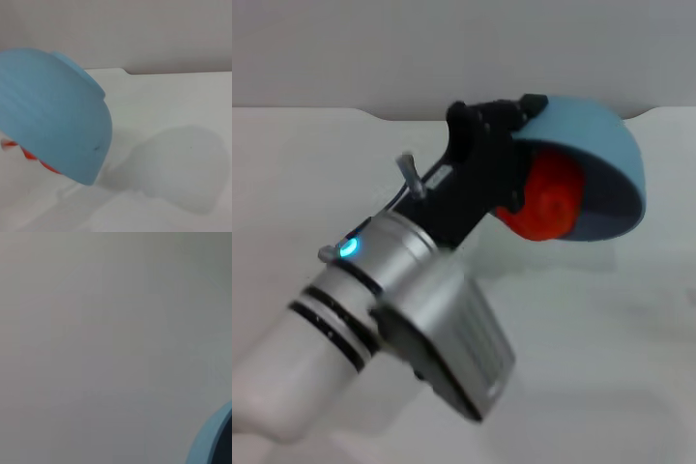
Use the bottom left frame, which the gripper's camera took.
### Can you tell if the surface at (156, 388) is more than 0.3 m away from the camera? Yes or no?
Yes.

